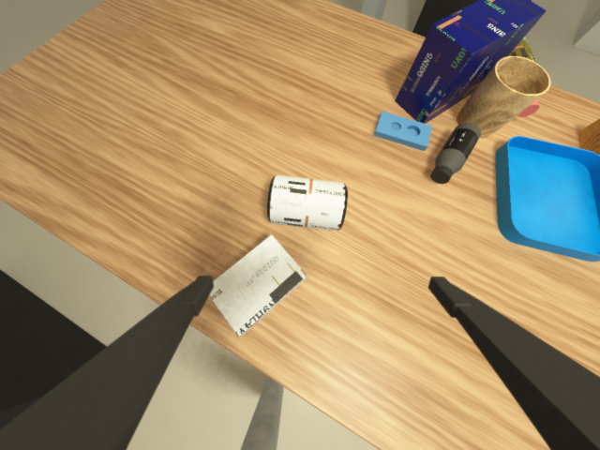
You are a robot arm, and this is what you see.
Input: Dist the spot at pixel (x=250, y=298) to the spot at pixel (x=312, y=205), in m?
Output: 0.15 meters
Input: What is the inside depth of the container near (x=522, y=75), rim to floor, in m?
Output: 0.10 meters
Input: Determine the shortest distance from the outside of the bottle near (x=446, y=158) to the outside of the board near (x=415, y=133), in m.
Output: 0.02 meters
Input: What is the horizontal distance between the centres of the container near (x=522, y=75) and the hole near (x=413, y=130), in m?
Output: 0.14 meters
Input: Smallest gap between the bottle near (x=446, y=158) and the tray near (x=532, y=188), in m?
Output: 0.05 meters
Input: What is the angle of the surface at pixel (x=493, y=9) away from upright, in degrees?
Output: 90 deg
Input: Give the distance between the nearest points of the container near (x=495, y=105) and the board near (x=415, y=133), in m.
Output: 0.06 meters
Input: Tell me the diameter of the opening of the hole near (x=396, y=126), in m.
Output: 0.02 meters
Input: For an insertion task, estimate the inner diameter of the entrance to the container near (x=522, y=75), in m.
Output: 0.08 meters
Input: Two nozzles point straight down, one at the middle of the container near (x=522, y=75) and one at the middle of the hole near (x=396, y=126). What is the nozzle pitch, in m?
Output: 0.17 meters
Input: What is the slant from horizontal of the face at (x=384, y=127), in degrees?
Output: 0 deg
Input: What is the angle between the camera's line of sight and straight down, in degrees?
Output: 20 deg
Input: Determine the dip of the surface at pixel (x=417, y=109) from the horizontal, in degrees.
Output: 90 deg
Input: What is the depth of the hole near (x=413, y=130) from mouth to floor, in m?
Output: 0.01 meters
